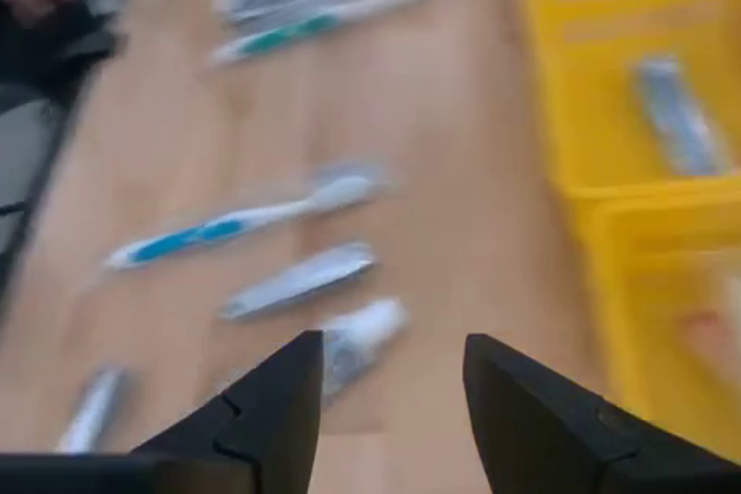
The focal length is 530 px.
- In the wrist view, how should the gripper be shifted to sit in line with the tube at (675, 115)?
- To center the tube at (675, 115) on the tool axis, the gripper moves 14.0 cm to the right and 3.5 cm up.
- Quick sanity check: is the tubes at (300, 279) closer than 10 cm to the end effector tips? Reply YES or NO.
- NO
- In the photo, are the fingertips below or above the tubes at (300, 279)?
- In the photo, the fingertips are below the tubes at (300, 279).
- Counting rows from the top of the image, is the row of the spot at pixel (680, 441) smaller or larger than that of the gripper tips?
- The row number is larger for the spot at pixel (680, 441).
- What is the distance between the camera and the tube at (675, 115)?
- From the viewpoint of this photo, the tube at (675, 115) is 24.5 cm away.
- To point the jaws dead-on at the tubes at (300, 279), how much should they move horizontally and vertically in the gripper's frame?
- The in-plane displacement from the gripper axis to the tubes at (300, 279) amounts to 3.8 cm to the left and 4.3 cm down.
